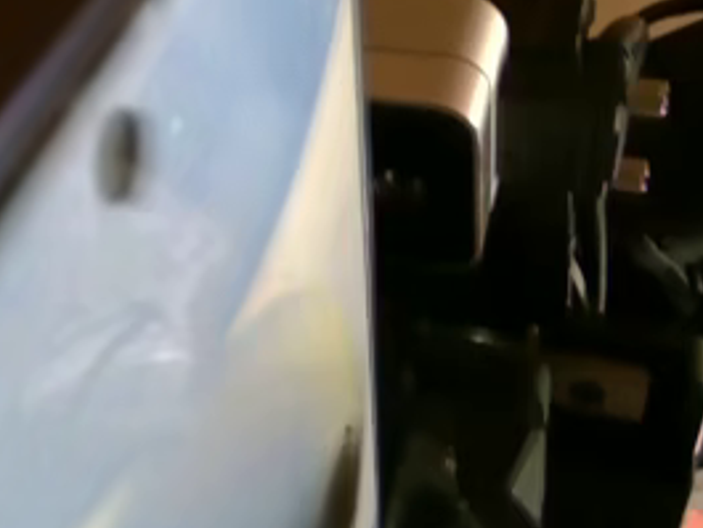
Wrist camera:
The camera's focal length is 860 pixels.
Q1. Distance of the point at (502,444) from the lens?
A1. 15.0 cm

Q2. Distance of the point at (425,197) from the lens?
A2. 14.4 cm

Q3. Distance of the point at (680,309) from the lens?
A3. 23.0 cm

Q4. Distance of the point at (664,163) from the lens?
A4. 21.0 cm

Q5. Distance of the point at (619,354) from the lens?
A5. 16.6 cm

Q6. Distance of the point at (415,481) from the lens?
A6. 8.2 cm

